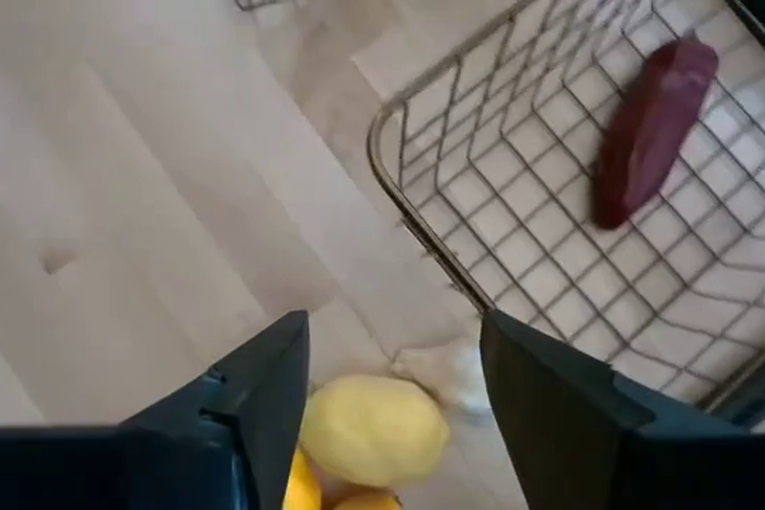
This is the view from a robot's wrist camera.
Question: How far laterally do the gripper fingers have to travel to be aligned with the glossy dark red elongated pepper? [cm] Roughly is fine.
Answer: Right by 16 cm.

Question: Compute the distance from the fingertips to the yellow lemon seen at (376, 431). [cm] Roughly is fine.
Answer: Approx. 13 cm.

Question: Teleop check — nudging the hand 8 cm forward, would it still be short of the glossy dark red elongated pepper? Return a boolean.
Answer: True

Question: To point my fingers straight at the glossy dark red elongated pepper, up or down in my image?
Answer: Up.

